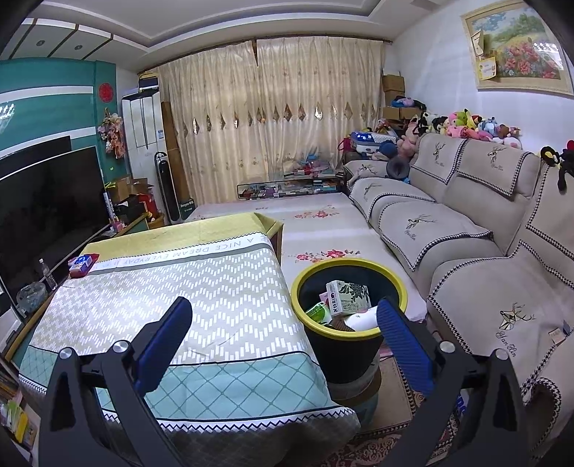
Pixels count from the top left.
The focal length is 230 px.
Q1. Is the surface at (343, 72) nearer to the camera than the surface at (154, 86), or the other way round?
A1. surface at (154, 86)

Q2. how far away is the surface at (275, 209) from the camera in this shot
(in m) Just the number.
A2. 2.31

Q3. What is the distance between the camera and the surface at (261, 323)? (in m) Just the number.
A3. 0.32

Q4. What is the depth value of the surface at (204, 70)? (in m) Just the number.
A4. 2.31

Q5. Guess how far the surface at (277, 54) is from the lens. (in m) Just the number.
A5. 2.26

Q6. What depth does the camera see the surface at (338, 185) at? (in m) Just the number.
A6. 2.67

